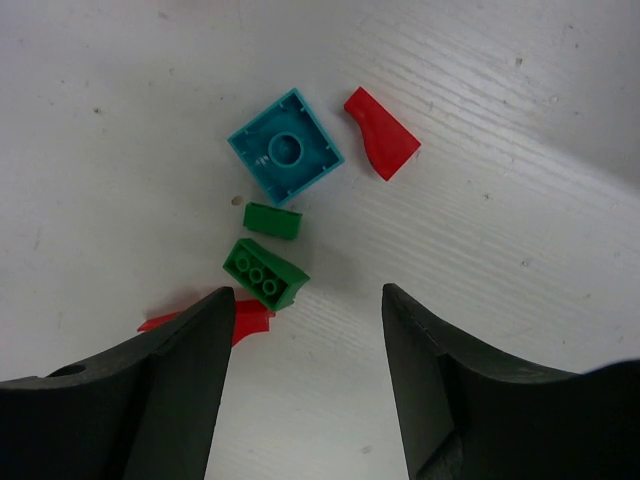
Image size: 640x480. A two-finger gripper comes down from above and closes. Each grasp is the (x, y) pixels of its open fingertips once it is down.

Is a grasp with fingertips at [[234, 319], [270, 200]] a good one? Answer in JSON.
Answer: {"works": false, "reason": "blocked"}

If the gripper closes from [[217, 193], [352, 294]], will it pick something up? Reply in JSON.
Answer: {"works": false, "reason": "slips"}

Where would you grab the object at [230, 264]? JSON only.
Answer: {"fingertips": [[197, 211], [333, 324]]}

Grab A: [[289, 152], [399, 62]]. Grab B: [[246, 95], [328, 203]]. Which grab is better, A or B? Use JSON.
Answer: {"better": "B", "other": "finger_hits_object"}

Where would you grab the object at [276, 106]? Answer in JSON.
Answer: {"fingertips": [[240, 185], [348, 107]]}

